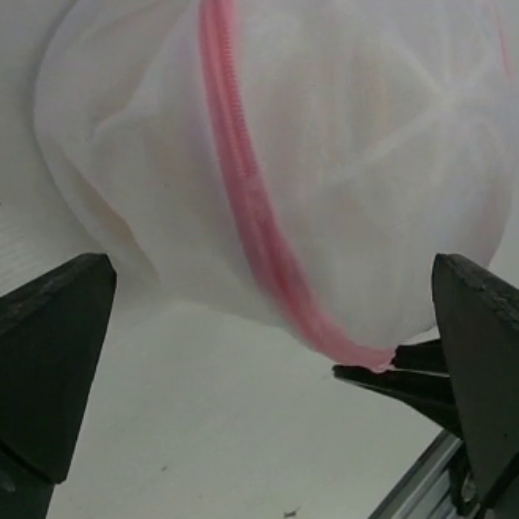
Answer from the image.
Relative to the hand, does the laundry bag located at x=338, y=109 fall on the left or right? Right.
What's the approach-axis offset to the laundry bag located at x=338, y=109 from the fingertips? 42 millimeters.
